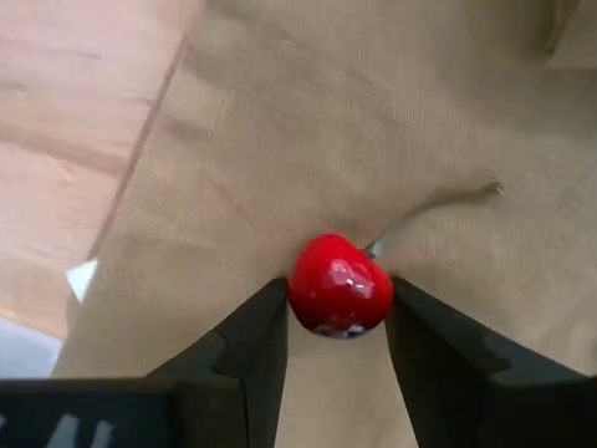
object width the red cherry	2.5 cm
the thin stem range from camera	9.7 cm
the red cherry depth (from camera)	9.3 cm
